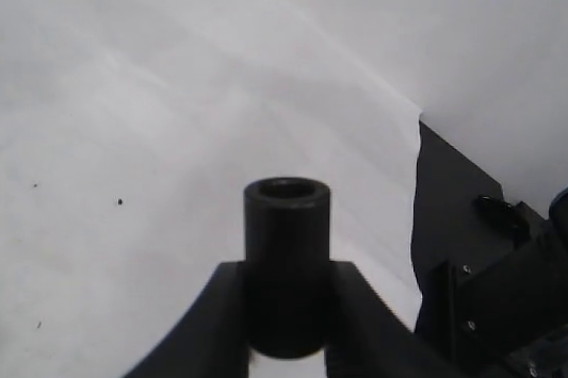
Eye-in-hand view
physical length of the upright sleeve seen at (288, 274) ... 0.04 m
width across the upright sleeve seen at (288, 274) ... 0.02 m
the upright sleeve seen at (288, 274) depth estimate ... 0.10 m
